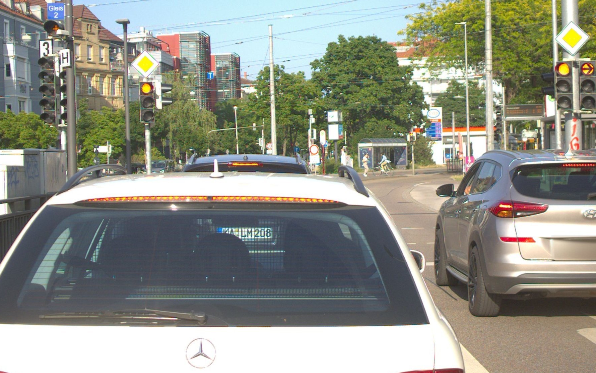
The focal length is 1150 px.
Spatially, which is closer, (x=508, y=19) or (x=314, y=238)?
(x=314, y=238)

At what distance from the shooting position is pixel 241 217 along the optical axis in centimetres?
378

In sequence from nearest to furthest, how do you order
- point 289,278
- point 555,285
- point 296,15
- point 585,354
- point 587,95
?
point 289,278
point 585,354
point 555,285
point 296,15
point 587,95

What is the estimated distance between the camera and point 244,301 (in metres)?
3.41

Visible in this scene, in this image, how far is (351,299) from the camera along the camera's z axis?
343cm

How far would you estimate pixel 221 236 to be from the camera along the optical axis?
347cm

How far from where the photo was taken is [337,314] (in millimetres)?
3424

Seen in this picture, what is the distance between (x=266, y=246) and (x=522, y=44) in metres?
67.5

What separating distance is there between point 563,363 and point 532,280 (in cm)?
168

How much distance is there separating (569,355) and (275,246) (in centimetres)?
628

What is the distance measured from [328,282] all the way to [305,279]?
0.07 m

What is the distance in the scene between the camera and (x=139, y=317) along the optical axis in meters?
3.35

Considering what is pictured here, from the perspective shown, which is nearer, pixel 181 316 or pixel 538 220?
pixel 181 316

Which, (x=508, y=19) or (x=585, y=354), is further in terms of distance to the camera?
(x=508, y=19)

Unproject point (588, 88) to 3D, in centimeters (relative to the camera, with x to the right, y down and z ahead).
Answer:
(1869, -628, 7410)

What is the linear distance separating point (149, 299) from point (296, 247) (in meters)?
0.55

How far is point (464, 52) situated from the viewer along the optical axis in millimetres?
67934

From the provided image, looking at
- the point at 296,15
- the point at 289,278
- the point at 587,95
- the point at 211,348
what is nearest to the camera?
the point at 211,348

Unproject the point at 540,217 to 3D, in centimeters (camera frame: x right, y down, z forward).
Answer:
(221, 28, 1047)

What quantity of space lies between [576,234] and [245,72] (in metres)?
44.3

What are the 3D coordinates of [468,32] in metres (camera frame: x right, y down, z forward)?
(11.69, -10.50, 78.69)

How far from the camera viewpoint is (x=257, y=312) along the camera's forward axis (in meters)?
3.98

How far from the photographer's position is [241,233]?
11.6 feet
